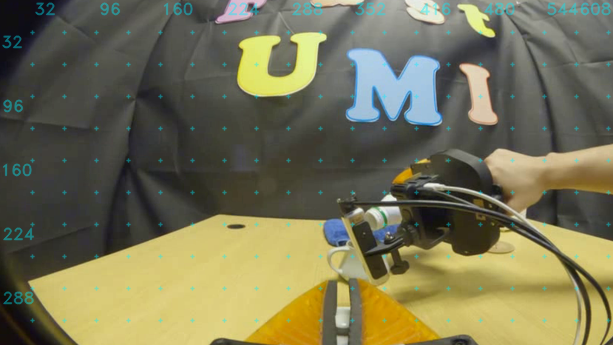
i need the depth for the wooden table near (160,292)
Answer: It's roughly 27.7 cm from the lens.
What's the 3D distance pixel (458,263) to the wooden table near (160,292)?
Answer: That's roughly 53.7 cm.
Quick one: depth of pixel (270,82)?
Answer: The depth is 81.4 cm.
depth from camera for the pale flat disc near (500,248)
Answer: Close to 38.8 cm.
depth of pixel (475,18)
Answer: 70.5 cm or so.
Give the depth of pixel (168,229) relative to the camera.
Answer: It's 82.5 cm away.
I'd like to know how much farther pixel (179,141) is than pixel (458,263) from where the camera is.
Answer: It's 45.5 cm deeper.
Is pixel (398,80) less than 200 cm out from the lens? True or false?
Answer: True.
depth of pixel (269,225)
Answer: I'd estimate 75.6 cm.
